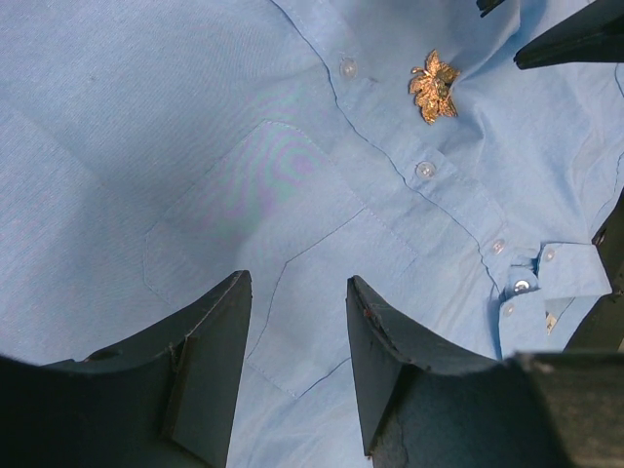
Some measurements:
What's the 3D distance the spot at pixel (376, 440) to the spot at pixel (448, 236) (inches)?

around 7.1in

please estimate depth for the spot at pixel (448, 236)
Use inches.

around 9.5in

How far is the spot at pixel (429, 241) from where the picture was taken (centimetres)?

around 23.8cm

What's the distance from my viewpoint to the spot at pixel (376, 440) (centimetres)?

around 8.3cm

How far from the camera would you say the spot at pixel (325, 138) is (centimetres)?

around 21.1cm

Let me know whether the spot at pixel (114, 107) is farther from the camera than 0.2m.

no

